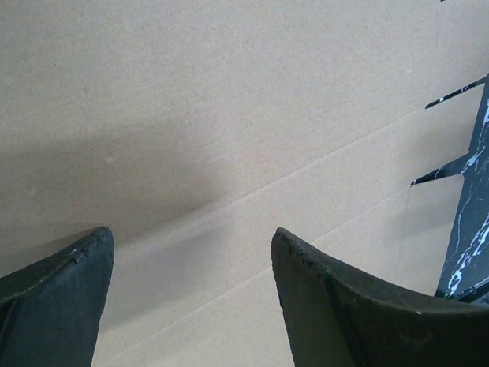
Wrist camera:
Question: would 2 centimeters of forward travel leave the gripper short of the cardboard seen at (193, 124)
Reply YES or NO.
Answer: YES

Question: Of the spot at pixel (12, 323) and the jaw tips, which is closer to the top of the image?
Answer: the jaw tips

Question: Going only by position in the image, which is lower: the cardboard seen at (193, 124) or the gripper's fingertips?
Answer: the gripper's fingertips

